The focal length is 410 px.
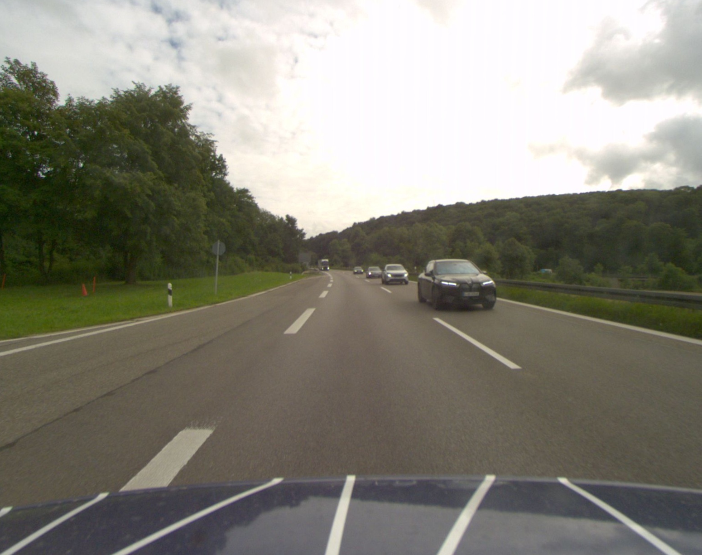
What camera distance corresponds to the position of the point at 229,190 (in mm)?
47347

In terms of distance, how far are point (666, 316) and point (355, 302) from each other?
11.8m

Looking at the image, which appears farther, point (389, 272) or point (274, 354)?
point (389, 272)

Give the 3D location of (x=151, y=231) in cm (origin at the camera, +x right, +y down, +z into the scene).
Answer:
(-1270, -293, 2628)

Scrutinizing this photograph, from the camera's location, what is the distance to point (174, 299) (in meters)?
20.1

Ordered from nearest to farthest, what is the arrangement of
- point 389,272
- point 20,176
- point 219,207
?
point 20,176 < point 389,272 < point 219,207

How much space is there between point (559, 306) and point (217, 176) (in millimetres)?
44593

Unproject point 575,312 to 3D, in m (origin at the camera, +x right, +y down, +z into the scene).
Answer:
(6.60, 1.02, 12.13)

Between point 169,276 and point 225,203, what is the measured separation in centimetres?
1525

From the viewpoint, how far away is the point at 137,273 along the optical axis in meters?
31.7

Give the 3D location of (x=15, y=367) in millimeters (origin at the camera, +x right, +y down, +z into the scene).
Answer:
(-6049, 1613, 7482)

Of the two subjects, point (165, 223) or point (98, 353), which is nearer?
point (98, 353)

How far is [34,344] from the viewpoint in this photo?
9.68 m

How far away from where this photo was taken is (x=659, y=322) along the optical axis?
8855 mm

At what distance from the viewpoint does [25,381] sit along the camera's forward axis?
21.5 ft

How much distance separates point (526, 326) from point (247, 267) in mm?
55996

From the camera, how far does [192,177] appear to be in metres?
30.8

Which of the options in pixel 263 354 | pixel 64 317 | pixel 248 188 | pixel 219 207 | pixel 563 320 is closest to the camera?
pixel 263 354

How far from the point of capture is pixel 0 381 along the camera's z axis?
21.4ft

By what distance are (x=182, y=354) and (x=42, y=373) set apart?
7.27 feet

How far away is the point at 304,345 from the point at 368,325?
3157 millimetres

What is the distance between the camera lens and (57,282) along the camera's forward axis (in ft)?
105
